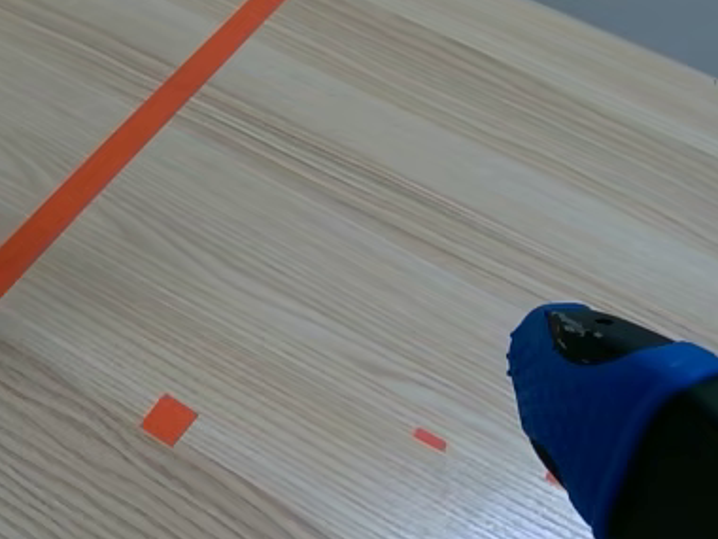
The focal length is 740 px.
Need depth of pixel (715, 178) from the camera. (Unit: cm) 47.1 centimeters.
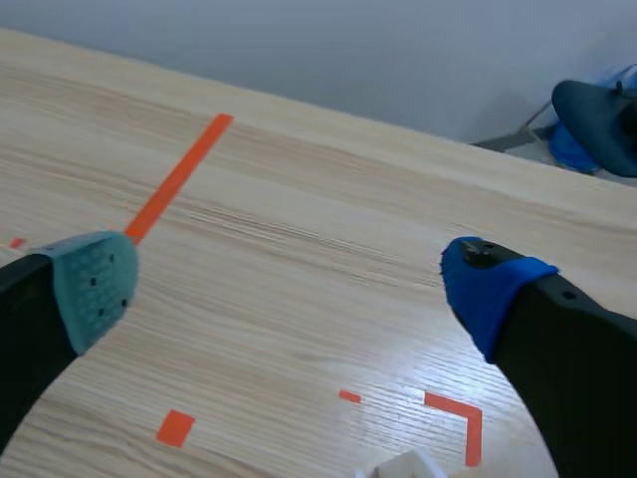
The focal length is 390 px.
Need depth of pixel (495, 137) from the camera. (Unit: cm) 155.8 centimeters.
